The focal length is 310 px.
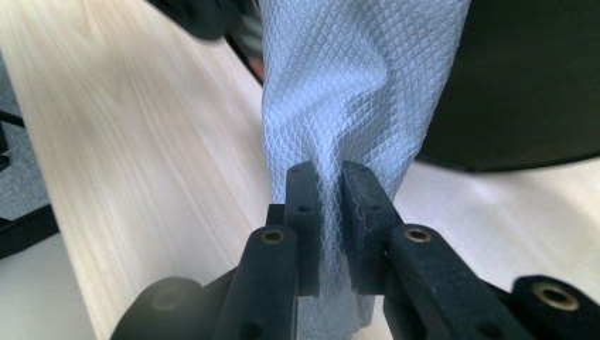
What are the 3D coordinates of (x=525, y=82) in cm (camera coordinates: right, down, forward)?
(13.4, -5.1, 18.1)

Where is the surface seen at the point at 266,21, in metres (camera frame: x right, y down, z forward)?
(-0.011, -0.048, 0.099)

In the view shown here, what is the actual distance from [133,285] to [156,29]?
18.4cm

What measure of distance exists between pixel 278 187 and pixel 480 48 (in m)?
0.17

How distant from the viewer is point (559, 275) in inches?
5.99

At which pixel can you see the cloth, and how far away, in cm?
[354, 91], 9.0 cm

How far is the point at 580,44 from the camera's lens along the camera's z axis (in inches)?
7.22

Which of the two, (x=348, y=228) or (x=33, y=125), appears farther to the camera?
(x=33, y=125)

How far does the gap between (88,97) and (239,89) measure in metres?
0.12

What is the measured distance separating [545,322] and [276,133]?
0.08 metres

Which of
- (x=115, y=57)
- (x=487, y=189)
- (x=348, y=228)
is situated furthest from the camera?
(x=115, y=57)

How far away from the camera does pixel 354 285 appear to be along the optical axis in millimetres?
80

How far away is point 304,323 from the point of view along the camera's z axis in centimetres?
9.6

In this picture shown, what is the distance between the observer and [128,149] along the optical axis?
8.11 inches

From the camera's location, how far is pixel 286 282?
5.5 centimetres

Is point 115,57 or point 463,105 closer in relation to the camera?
point 463,105

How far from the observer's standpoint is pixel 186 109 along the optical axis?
0.683 feet

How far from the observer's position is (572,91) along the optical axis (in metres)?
0.18
